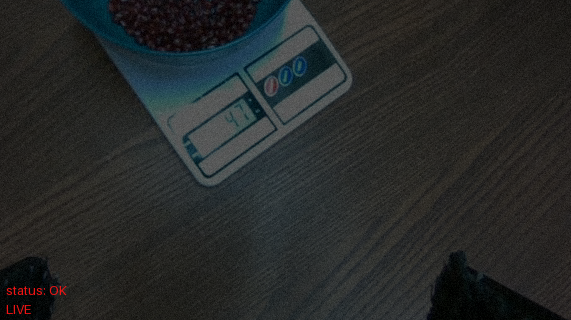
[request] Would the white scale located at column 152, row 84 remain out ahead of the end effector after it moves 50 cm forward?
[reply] No.
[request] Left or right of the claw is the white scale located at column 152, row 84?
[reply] left
